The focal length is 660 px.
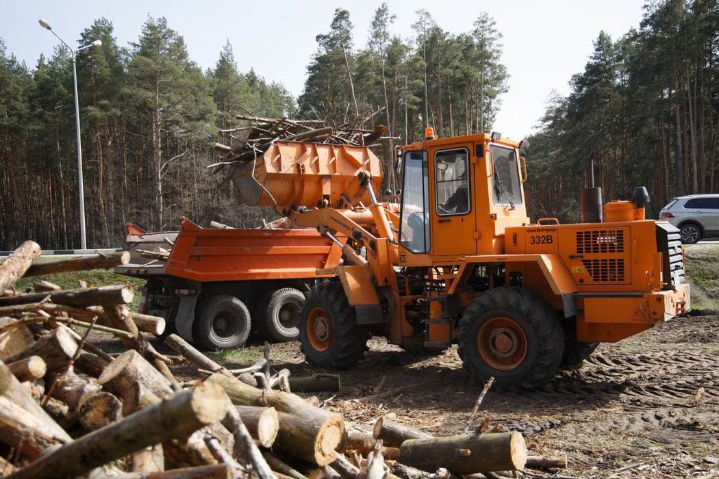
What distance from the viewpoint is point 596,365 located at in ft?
27.8

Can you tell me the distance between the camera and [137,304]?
46.7 feet

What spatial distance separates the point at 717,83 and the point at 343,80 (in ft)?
60.2

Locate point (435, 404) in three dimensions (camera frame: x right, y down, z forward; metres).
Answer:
(0.82, 1.78, 7.10)

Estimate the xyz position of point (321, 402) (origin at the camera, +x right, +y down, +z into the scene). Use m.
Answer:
(-0.40, 1.71, 6.92)

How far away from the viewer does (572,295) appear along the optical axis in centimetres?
723

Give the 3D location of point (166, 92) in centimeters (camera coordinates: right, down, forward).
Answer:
(-980, -747, 3347)

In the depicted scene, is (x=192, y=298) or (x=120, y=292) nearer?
(x=120, y=292)

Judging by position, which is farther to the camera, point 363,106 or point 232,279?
point 363,106

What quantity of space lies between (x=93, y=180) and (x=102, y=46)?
772 centimetres

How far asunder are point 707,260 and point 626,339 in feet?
18.5

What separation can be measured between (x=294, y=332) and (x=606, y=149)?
29.8m

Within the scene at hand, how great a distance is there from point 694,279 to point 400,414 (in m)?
10.0

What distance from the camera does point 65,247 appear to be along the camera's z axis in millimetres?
42656

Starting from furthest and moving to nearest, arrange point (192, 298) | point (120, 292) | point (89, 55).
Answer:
point (89, 55) → point (192, 298) → point (120, 292)

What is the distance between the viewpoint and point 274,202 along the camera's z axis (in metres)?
10.5

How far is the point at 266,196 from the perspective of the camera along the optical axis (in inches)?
407

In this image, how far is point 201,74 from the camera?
133ft

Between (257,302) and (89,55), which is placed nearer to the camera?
(257,302)

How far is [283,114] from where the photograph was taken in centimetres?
5138

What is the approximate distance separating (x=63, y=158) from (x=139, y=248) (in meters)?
30.6

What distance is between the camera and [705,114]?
3175cm

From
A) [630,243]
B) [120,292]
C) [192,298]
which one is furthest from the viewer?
[192,298]
